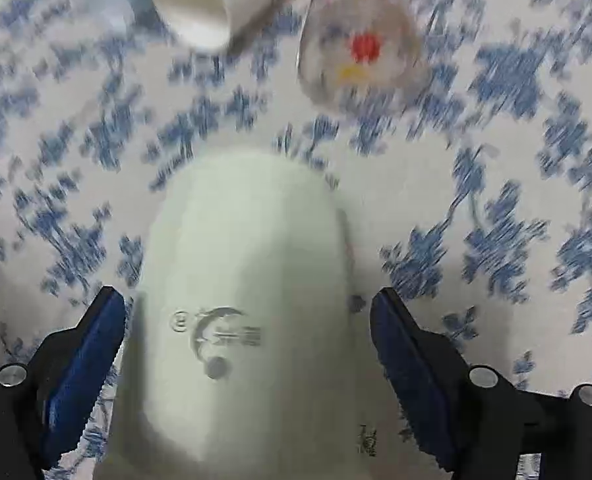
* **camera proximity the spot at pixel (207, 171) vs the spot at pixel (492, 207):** the spot at pixel (207, 171)
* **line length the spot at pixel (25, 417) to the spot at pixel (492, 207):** 8.0 inches
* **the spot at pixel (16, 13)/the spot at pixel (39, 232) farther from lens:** the spot at pixel (16, 13)
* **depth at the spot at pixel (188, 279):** 4.5 inches
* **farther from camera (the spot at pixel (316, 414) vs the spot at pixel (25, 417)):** the spot at pixel (316, 414)
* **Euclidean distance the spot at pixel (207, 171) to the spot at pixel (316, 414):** 3.5 inches
